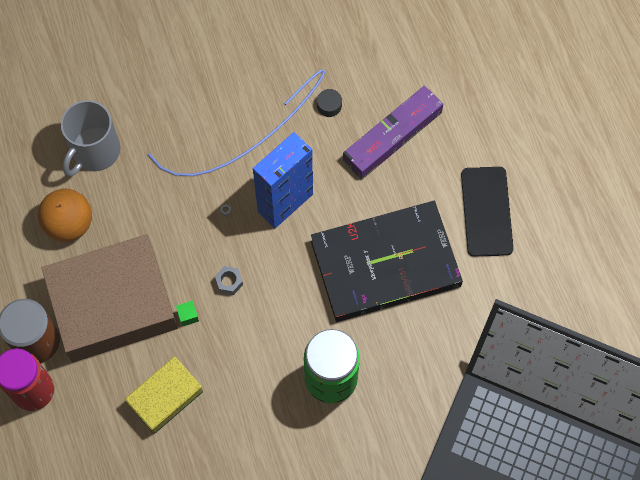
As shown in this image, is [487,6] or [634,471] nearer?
[634,471]

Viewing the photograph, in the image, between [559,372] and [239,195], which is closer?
[559,372]

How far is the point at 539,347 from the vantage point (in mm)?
1958

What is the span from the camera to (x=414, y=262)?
6.947 ft

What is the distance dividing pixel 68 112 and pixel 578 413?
918mm

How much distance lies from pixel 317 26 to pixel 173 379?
661mm

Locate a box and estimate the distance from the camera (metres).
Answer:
[108, 298], 2.063 metres

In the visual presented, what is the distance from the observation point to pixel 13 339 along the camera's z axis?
1.992 meters

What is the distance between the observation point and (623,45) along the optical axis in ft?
7.482

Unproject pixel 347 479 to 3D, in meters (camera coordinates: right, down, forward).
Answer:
(0.041, 0.360, 2.032)

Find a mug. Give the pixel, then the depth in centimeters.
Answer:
[86,131], 222.2 centimeters

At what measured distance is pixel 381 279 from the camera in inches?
82.99

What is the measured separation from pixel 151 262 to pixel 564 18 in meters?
0.820

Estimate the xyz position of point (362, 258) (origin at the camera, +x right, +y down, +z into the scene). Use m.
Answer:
(0.067, 0.029, 2.120)

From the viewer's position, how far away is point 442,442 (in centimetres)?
203.9

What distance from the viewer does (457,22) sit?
229.5cm

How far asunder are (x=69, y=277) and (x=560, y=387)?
76.2 centimetres

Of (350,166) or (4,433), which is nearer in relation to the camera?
(4,433)

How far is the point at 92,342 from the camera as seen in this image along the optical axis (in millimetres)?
2039
